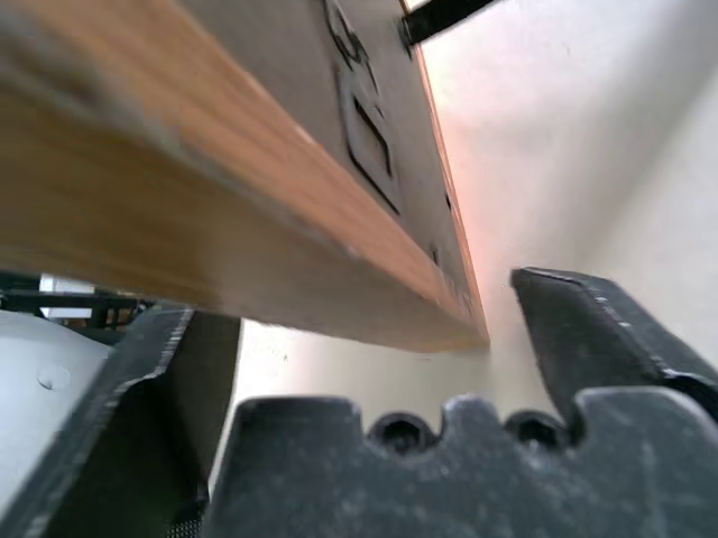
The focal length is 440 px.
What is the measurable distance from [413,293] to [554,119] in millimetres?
90

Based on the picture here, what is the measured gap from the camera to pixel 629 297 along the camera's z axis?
0.240 feet

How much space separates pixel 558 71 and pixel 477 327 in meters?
0.080

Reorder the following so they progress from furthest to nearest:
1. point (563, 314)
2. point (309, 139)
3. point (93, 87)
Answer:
point (563, 314) → point (309, 139) → point (93, 87)

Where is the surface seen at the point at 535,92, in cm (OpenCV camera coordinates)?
(5.4, -5.3, 13.1)

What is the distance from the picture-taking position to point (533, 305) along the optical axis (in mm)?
98

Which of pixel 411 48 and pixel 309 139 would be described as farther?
pixel 411 48

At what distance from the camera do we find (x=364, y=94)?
7.7 cm

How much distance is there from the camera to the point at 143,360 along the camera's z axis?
63 mm

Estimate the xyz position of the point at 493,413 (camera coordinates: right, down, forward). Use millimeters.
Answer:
(18, 18, 56)

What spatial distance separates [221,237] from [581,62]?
0.401 ft

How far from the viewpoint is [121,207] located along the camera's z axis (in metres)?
0.040

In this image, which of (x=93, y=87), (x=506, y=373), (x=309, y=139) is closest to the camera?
(x=93, y=87)

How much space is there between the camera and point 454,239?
0.114 metres

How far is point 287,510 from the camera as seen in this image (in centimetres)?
4.4

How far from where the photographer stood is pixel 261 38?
2.15 inches

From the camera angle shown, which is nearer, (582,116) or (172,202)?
(172,202)

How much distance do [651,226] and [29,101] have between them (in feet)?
0.389

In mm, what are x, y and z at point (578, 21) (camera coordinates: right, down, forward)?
(65, -72, 127)

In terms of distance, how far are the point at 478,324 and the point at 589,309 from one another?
0.039 m

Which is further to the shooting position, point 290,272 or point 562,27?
point 562,27

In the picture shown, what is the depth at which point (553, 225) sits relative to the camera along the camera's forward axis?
0.392ft

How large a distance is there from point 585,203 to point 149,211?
0.109 metres
